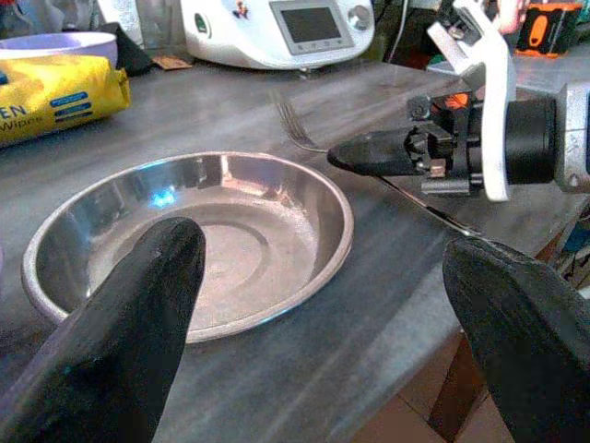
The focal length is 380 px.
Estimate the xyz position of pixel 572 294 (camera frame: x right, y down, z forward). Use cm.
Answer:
(4.8, 1.3, 6.6)

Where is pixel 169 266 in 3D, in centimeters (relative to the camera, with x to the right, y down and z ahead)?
(-2.7, 0.9, 7.6)

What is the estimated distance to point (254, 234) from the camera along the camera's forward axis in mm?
230

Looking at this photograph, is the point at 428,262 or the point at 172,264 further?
the point at 428,262

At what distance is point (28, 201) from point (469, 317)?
11.61 inches

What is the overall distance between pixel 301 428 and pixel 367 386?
3.2 cm

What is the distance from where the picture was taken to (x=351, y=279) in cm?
20.2

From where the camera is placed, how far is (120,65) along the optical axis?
0.54 m

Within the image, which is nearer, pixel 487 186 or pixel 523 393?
pixel 523 393

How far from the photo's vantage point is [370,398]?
149 millimetres

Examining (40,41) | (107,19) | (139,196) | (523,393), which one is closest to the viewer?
(523,393)

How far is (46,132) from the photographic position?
34.6cm

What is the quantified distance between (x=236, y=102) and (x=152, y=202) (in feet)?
0.81

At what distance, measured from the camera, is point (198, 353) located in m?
0.16

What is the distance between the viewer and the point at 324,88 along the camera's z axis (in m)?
0.50

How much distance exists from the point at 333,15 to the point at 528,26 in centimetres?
39.2

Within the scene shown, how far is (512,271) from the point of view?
0.07 metres

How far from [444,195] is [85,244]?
0.21 meters

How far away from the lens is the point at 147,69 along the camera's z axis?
1.864ft

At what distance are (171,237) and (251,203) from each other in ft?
0.55

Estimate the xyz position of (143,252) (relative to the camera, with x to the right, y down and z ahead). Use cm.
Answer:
(-3.2, 0.6, 7.6)

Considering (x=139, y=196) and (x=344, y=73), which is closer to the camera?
(x=139, y=196)

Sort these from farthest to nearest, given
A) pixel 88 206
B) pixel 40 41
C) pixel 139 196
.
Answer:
1. pixel 40 41
2. pixel 139 196
3. pixel 88 206
